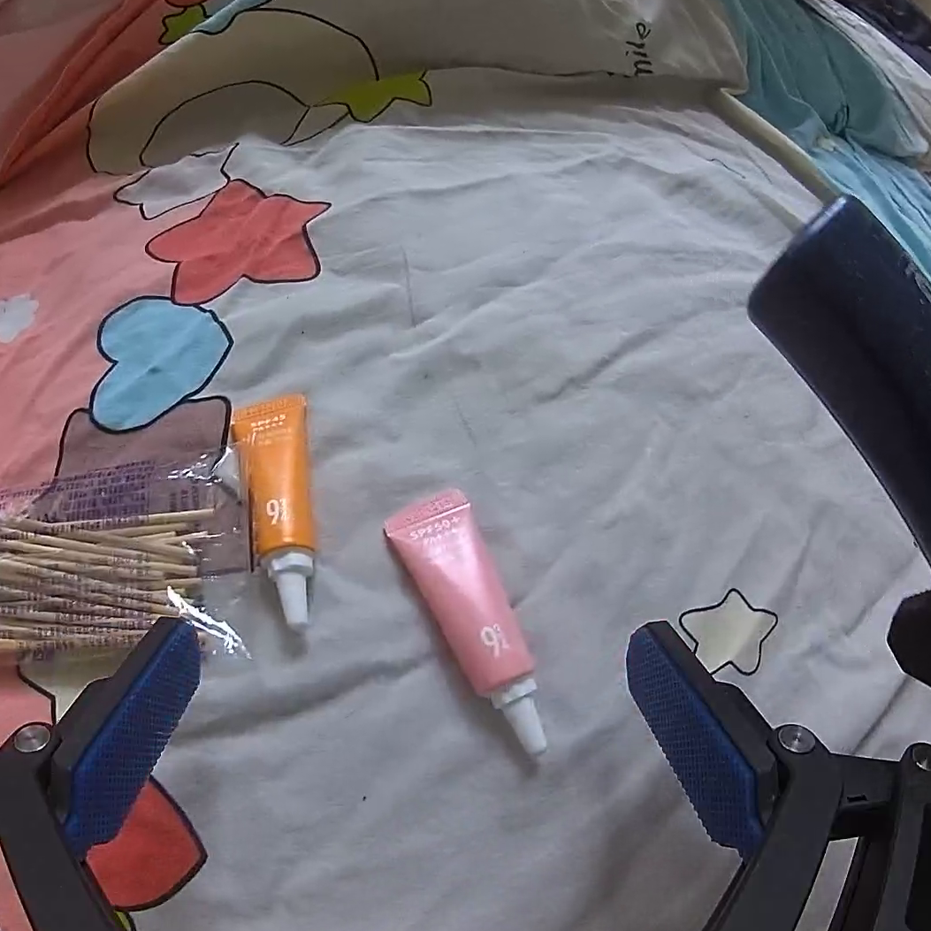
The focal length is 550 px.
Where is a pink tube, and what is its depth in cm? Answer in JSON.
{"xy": [463, 597], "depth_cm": 13.5}
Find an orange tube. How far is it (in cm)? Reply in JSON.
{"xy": [278, 491], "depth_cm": 14.8}
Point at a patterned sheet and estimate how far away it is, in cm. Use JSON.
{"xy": [521, 309], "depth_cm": 18.7}
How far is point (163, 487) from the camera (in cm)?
15.6
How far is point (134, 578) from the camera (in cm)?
14.1
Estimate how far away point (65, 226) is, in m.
0.222
